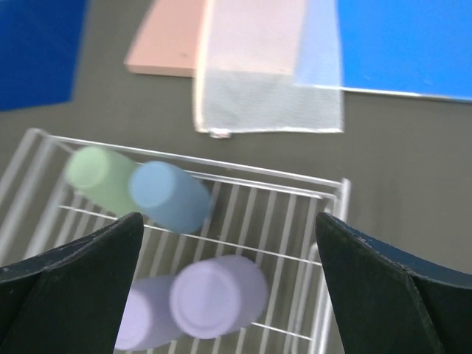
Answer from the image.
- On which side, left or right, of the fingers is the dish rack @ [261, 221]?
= right
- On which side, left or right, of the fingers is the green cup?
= left
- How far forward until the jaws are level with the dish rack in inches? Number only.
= 5.7
